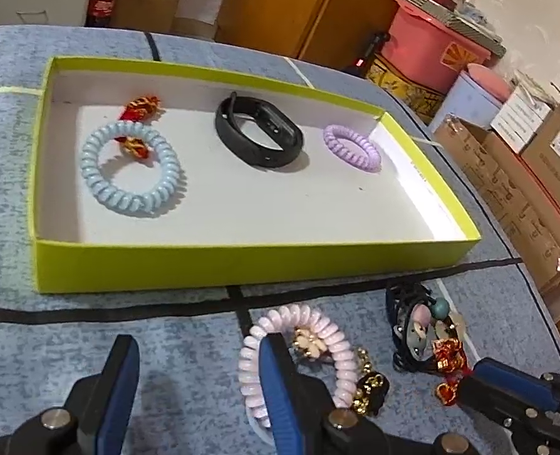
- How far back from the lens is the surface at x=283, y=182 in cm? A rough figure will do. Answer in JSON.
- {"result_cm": 24}
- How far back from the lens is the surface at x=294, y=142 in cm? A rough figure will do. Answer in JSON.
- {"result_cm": 26}
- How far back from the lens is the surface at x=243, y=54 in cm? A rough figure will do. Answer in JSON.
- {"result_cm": 36}
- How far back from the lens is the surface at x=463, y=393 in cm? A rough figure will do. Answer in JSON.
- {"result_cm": 18}
